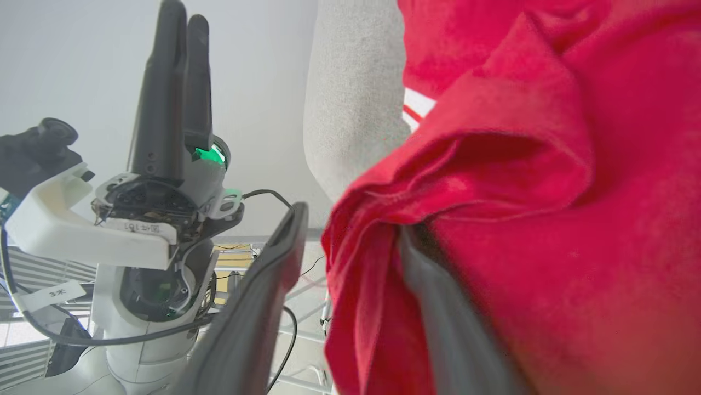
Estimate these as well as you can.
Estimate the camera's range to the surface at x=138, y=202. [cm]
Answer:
14.5 centimeters
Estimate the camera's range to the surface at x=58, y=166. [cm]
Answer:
14.9 centimeters
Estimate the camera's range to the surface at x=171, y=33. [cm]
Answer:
12.9 centimeters
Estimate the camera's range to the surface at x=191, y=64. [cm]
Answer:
17.0 centimeters
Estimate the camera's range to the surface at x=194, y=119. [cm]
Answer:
18.7 centimeters
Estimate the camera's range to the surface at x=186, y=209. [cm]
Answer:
16.3 centimeters
